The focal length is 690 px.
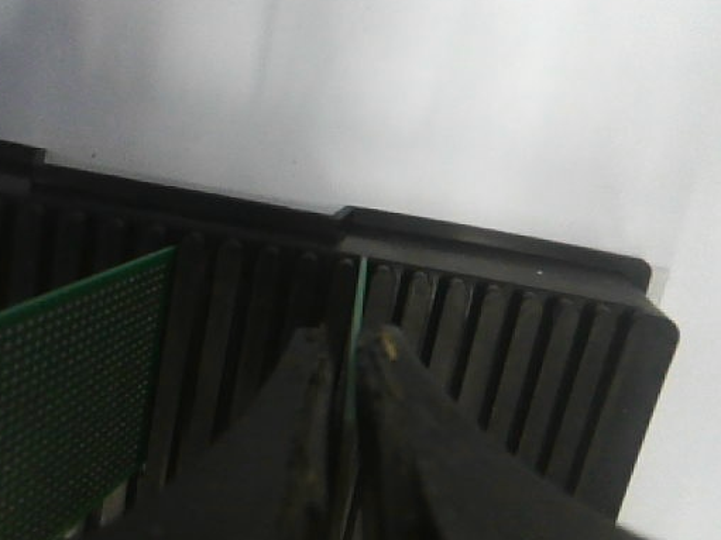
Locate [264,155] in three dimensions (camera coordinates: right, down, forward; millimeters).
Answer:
(-28, -33, 196)

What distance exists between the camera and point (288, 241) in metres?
0.17

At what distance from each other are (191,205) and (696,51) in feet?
0.49

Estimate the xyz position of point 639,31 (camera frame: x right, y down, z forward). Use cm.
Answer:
(8.0, -6.8, 19.7)

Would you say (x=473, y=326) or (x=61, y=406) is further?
(x=473, y=326)

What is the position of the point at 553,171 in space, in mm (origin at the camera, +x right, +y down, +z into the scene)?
(57, -29, 204)

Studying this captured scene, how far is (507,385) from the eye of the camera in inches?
7.07

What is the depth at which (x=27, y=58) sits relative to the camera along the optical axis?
0.18 meters

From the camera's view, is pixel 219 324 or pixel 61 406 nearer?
pixel 61 406

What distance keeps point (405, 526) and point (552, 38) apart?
6.29 inches

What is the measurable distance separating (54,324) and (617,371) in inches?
5.21

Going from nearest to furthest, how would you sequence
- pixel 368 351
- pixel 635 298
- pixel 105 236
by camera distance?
pixel 368 351 < pixel 105 236 < pixel 635 298

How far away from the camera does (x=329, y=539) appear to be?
0.08 meters

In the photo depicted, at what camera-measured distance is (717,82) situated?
202mm

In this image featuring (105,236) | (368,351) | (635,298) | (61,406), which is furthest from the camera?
(635,298)

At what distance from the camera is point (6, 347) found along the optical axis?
11.9cm

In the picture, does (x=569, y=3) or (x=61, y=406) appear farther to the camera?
(x=569, y=3)

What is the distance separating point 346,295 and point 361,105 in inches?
2.34

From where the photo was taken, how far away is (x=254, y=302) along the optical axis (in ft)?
0.56

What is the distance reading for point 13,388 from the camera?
0.407 feet

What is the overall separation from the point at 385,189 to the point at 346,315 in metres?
0.05

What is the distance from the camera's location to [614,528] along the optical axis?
6.5cm

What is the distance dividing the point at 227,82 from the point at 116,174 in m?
0.04
